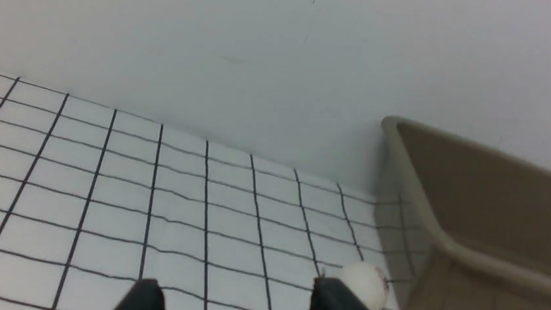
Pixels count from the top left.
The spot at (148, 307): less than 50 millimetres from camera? No.
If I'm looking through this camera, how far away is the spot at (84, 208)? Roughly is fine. 430 millimetres.
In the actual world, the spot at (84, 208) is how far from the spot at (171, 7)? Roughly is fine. It comes to 214 millimetres.
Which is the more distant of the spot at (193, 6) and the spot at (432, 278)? The spot at (193, 6), it's more distant.
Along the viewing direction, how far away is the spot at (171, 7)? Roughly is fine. About 543 millimetres.
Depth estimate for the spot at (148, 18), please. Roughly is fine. Roughly 546 millimetres.
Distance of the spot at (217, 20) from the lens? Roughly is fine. About 551 millimetres from the camera.
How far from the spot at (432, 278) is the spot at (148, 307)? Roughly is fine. It comes to 370 millimetres.
